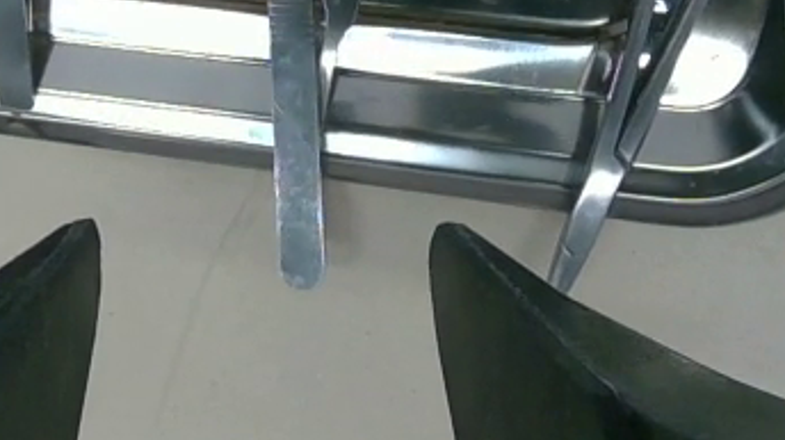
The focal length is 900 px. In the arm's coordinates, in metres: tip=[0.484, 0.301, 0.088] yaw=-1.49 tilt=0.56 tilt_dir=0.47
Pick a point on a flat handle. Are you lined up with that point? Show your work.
Flat handle: pixel (297, 99)
Where the gripper would land: (329, 116)
Offset right in the picture ≈ -0.006 m
Offset up in the picture ≈ 0.005 m
Picture right, in the arm's axes = (cos(yaw), sin(yaw)) = (cos(-1.49), sin(-1.49)) = (0.081, -0.997)
Picture up, in the arm's axes = (-sin(yaw), cos(yaw)) = (0.997, 0.081)
Move = offset right × picture right + offset up × picture up = -0.006 × (0.081, -0.997) + 0.005 × (0.997, 0.081) = (0.004, 0.006) m
Goal = tip + move = (0.484, 0.301) + (0.004, 0.006) = (0.488, 0.307) m
Distance to move = √(0.004² + 0.006²) = 0.007 m
Lined up (within 0.02 m)? 0.007 < 0.02, so yes
